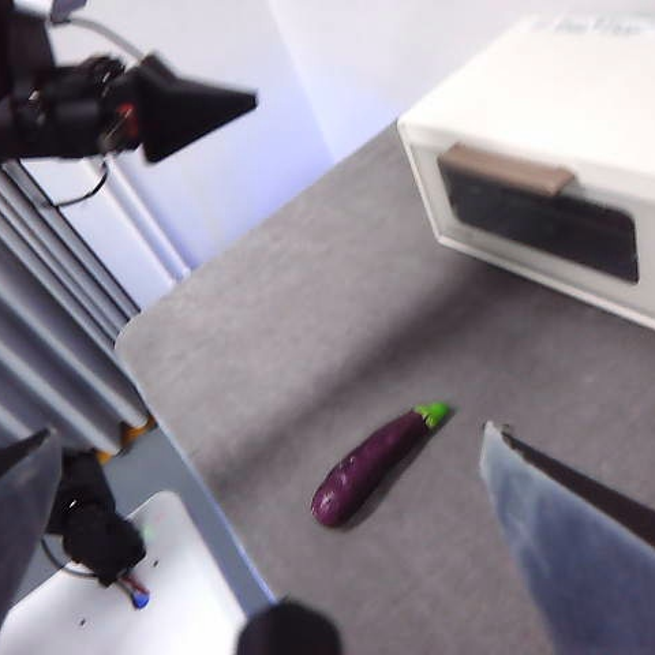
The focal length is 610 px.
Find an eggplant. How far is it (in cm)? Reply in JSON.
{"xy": [377, 457], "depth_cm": 57.7}
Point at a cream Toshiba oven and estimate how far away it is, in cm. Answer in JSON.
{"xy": [569, 205], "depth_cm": 54.1}
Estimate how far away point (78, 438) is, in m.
1.803
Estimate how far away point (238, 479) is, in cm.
67.4
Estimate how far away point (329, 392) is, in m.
0.703
